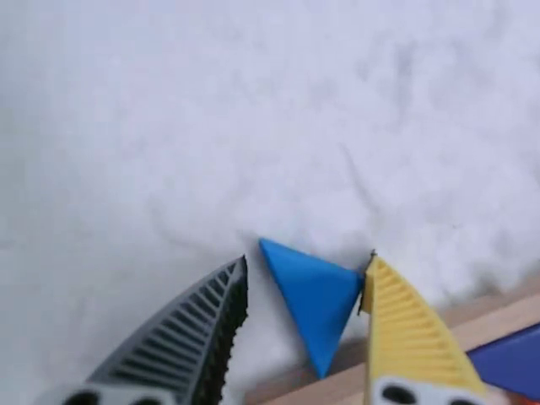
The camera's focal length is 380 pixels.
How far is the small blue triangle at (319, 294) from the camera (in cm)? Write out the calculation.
Actual size: about 2.5 cm
Edges: (288, 309), (364, 275)
Apparent size = sqrt((364 - 288)^2 + (309 - 275)^2) = 83 px
Depth = focal length * actual size / apparent size = 380 * 2.5 / 83 = 11.4 cm
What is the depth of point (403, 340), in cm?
9.0
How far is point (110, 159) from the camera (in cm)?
11.6
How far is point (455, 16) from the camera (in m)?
0.11
